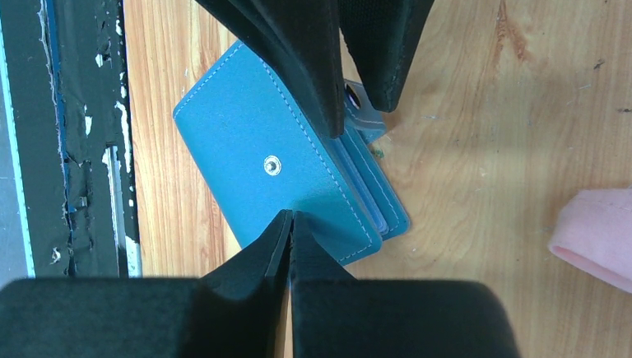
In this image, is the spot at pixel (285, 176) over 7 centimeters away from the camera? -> Yes
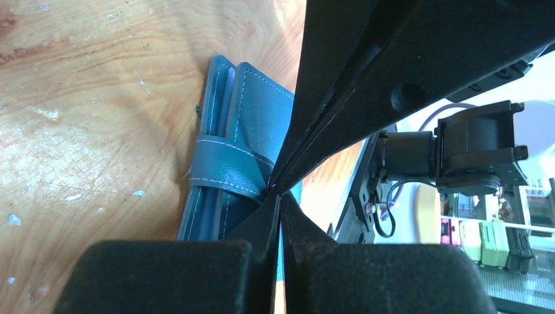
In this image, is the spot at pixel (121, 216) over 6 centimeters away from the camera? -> Yes
